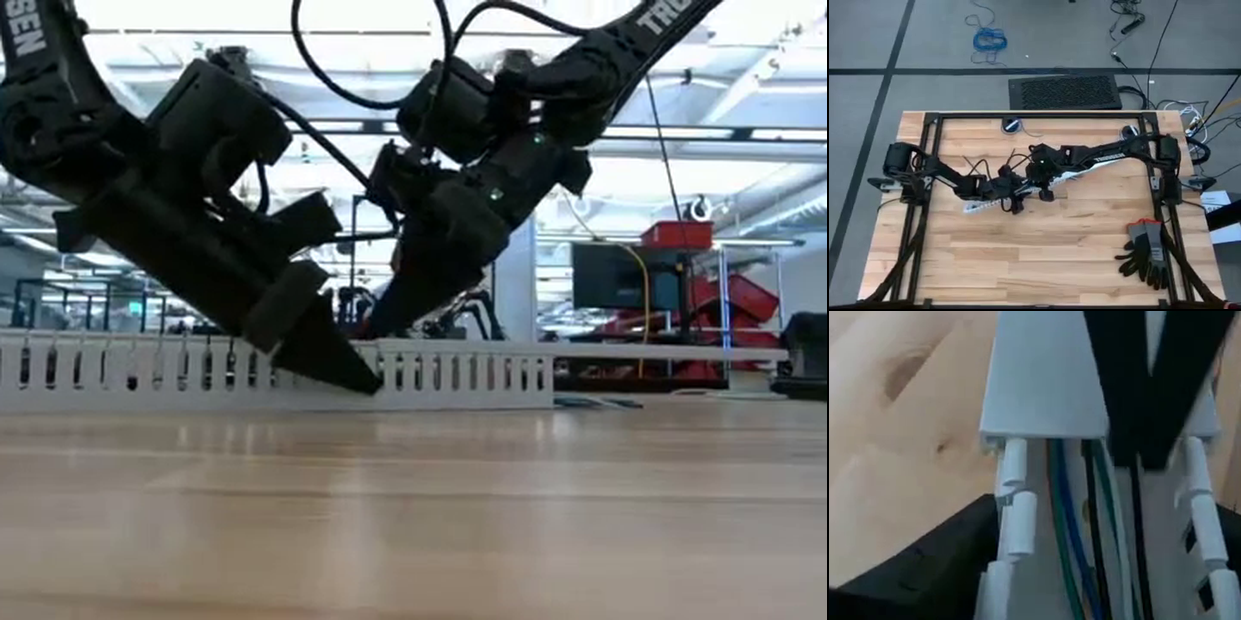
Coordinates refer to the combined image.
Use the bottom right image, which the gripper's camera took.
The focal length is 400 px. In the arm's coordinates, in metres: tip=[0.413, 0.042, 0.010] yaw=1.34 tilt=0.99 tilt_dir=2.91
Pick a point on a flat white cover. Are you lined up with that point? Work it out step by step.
Flat white cover: pixel (1055, 342)
Spot straight below the gripper: (1094, 518)
Offset right in the picture ≈ -0.011 m
Offset up in the picture ≈ 0.032 m
Picture right, in the arm's axes = (cos(yaw), sin(yaw)) = (cos(1.34), sin(1.34)) = (0.229, 0.973)
Picture up, in the arm's axes = (-sin(yaw), cos(yaw)) = (-0.973, 0.229)
Move = offset right × picture right + offset up × picture up = -0.011 × (0.229, 0.973) + 0.032 × (-0.973, 0.229) = (-0.034, -0.003) m
Goal = tip + move = (0.413, 0.042) + (-0.034, -0.003) = (0.379, 0.039) m
Length of the move = √((-0.034)² + (-0.003)²) = 0.034 m
Lined up (within 0.02 m)? 0.034 ≥ 0.02, so no
